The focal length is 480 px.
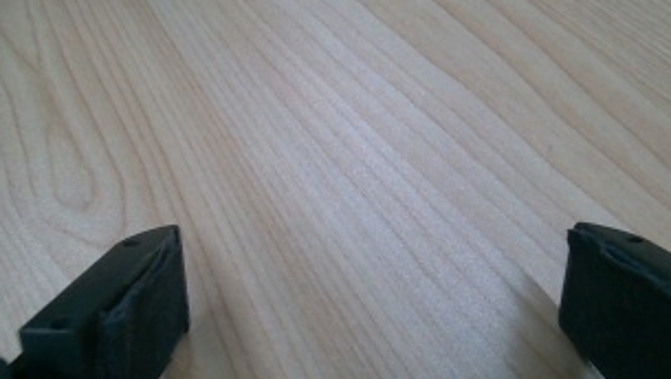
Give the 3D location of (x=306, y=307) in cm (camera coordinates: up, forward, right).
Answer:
(-2.5, 10.1, -0.6)

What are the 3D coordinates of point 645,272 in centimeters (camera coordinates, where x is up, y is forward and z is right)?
(-1.2, 6.7, 4.4)

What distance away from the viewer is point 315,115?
129 millimetres

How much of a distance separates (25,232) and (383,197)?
0.277 ft

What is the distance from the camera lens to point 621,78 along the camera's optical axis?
0.14 meters

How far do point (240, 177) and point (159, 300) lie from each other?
0.05 meters

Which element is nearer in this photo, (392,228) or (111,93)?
(392,228)

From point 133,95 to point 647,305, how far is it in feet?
0.42

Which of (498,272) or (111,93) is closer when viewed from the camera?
(498,272)

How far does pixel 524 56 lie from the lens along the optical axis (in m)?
0.14

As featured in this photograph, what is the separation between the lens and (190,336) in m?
0.10

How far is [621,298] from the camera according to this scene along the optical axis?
7.1 cm

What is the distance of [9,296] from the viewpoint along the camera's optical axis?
0.10 meters

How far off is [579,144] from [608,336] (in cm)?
6.4

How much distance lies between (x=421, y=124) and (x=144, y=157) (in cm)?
7.2

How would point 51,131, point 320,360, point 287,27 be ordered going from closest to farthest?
1. point 320,360
2. point 51,131
3. point 287,27

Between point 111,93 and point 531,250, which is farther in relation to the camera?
point 111,93

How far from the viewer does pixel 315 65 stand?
0.457 feet

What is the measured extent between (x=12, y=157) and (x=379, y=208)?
9.4 centimetres

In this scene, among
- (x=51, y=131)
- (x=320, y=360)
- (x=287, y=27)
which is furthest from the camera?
(x=287, y=27)

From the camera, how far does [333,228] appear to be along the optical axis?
0.366 ft

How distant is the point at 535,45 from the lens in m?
0.14

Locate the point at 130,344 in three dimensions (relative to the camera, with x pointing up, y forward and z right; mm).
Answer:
(-21, 63, -27)
